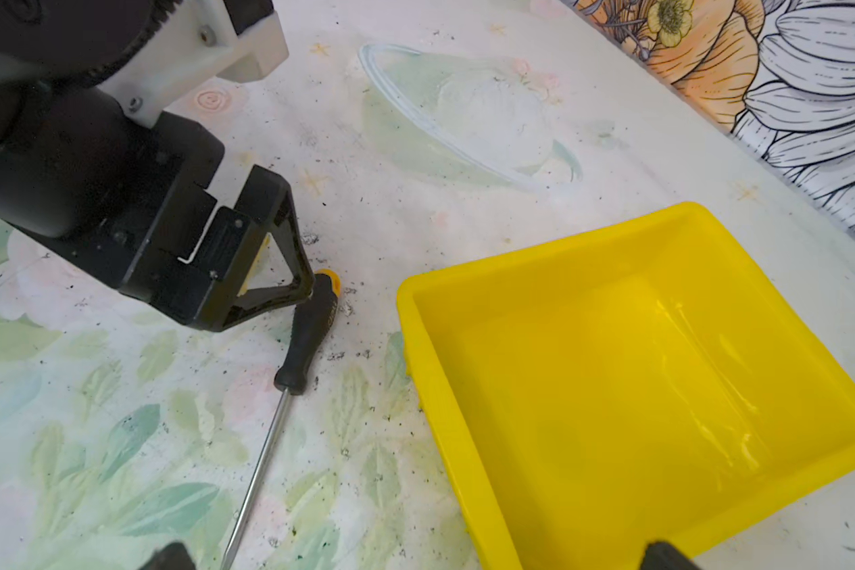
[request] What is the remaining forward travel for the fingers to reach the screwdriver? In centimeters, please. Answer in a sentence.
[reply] To be level with the screwdriver, the gripper must still advance 18.6 cm.
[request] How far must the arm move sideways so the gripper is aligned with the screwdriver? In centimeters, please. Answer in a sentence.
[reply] The left-right offset of the screwdriver with respect to the end effector is 7.5 cm to the left.
